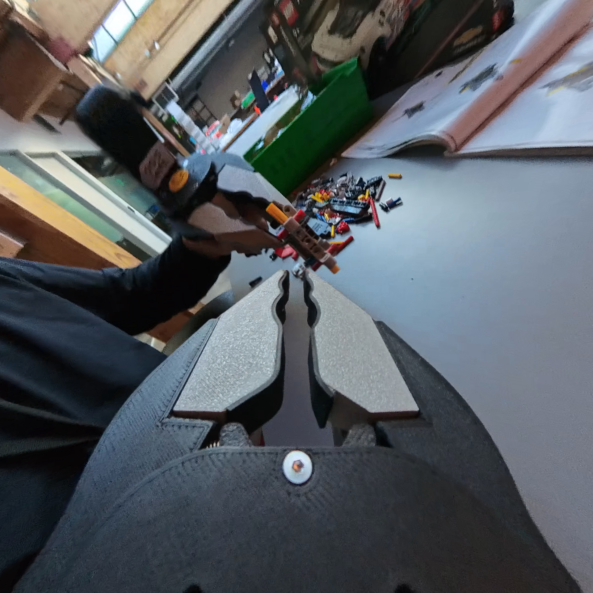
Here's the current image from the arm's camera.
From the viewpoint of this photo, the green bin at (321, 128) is 50.1 centimeters away.
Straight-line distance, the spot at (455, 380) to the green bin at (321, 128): 52.3 centimeters.
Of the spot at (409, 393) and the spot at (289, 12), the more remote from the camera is the spot at (289, 12).
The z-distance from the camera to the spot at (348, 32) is 50.7 centimeters.
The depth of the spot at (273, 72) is 475.9 centimeters.
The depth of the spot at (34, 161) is 327.1 centimeters.
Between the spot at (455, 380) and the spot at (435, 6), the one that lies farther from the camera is the spot at (435, 6).
